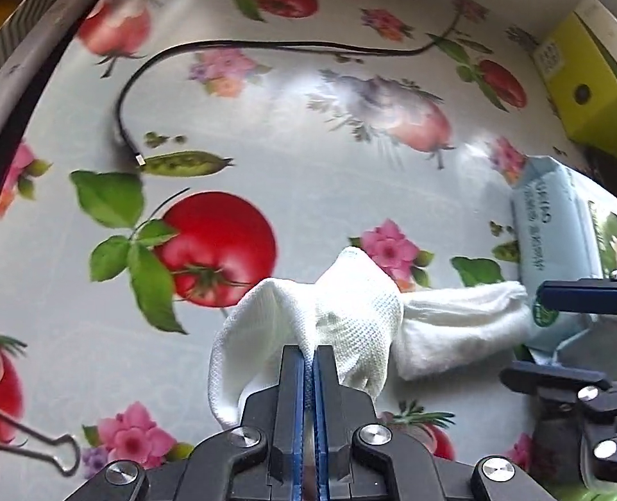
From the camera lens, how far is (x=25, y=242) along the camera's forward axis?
0.18 m

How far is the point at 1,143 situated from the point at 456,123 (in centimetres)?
36.2

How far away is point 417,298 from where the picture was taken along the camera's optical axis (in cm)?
21.2

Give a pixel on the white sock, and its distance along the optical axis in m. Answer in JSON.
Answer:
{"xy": [306, 321], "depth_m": 0.119}

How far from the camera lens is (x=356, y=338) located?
0.13 metres

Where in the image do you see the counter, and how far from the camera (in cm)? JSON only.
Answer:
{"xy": [306, 135], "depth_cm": 25.7}

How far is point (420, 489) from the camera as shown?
6.2 centimetres

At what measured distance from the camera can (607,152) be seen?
0.38 metres

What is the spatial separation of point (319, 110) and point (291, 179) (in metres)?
0.06

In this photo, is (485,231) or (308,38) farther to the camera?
(308,38)

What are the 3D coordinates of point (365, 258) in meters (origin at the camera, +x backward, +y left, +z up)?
(-0.154, -0.023, -0.003)

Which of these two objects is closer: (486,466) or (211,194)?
(486,466)

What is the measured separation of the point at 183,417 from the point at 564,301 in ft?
0.69

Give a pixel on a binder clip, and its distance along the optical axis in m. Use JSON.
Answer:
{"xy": [4, 427], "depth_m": 0.145}

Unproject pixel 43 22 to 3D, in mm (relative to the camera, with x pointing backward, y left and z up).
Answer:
(-242, 227, 199)

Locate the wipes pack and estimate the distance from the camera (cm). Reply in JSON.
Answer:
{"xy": [567, 238], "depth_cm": 22.8}

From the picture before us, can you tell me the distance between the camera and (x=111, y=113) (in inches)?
8.63

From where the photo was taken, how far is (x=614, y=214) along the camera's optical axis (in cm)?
24.3

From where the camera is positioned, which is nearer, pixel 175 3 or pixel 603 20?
pixel 175 3

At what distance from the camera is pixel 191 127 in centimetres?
23.4

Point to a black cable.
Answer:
(280, 46)

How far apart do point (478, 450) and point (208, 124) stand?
27.2 centimetres
